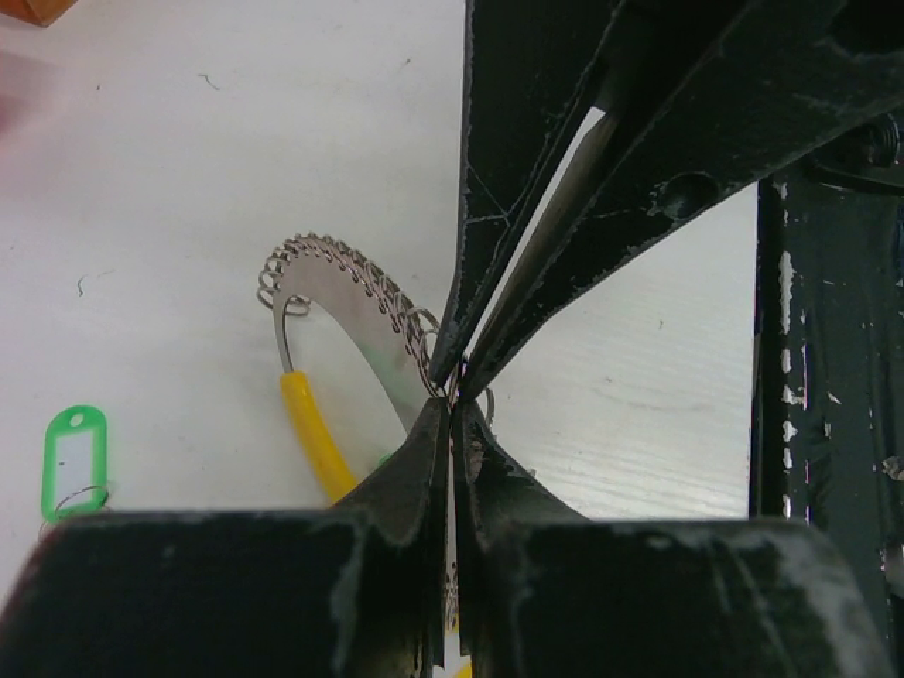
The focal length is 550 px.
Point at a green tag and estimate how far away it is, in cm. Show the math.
Pixel: (74, 486)
Opposite edges: (44, 464), (106, 464)
Size in pixels = 106 - 44 = 62 px
Physical size ≈ 2.4 cm
Depth = focal length * physical size / size in pixels = 550 * 2.4 / 62 = 21.3 cm
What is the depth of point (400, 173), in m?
0.284
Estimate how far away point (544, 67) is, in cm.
7.1
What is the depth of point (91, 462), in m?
0.214
